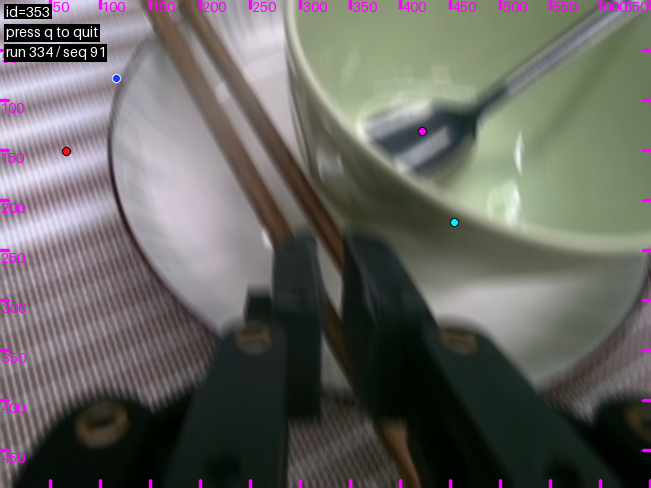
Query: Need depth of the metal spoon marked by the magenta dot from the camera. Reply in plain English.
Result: The estimated depth of the metal spoon marked by the magenta dot from the camera is 14.8 cm.
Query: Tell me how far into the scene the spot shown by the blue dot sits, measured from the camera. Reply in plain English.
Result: The camera is separated from the spot shown by the blue dot by 18.1 cm.
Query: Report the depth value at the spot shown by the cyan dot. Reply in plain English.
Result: Looking through the camera, the spot shown by the cyan dot is about 9.2 cm away.
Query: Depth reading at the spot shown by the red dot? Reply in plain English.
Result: The spot shown by the red dot lies at roughly 16.0 cm from the camera.
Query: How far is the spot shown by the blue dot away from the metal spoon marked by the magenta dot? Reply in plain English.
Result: Measured point to point, the spot shown by the blue dot and the metal spoon marked by the magenta dot are 13.0 cm apart.
